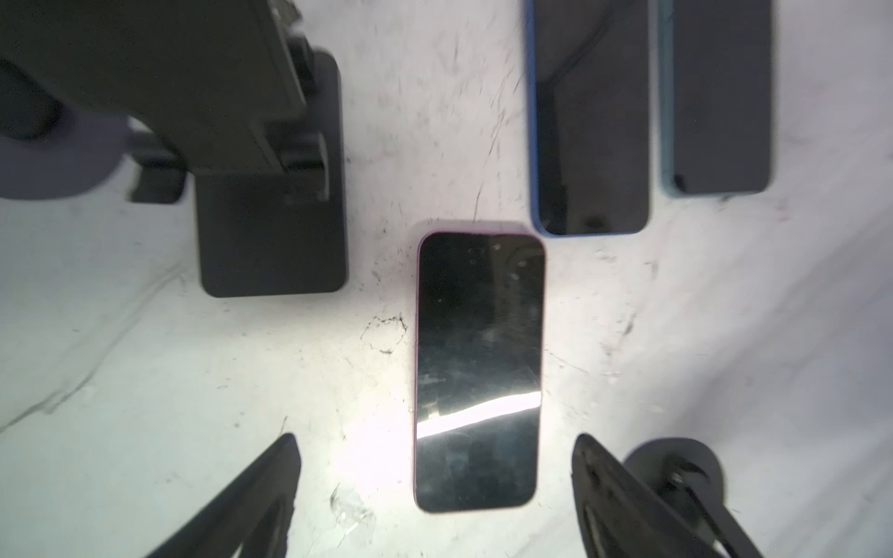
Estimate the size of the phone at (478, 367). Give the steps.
Actual size ~ 14.5 cm
Opposite edges: (475, 508), (482, 234)
Size in the image = sqrt((482 - 475)**2 + (508 - 234)**2) = 274 px
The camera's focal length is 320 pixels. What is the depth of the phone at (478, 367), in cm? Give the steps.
Distance = focal length * actual size / size in the image = 320 * 14.5 / 274 = 16.9 cm
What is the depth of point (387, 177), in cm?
17.2
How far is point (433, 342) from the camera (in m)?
0.171
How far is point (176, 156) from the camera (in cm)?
11.6
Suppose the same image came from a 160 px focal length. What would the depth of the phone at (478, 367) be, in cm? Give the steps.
Distance = focal length * actual size / size in the image = 160 * 14.5 / 274 = 8.5 cm
